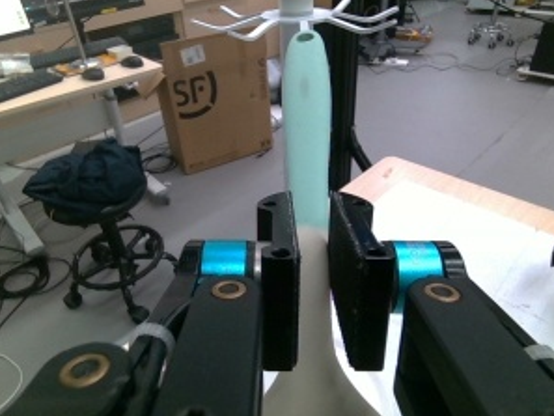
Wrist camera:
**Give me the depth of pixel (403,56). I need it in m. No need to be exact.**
3.5 meters

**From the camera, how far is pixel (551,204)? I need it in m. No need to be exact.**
1.8 meters

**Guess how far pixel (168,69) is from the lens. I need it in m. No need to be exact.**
1.8 meters

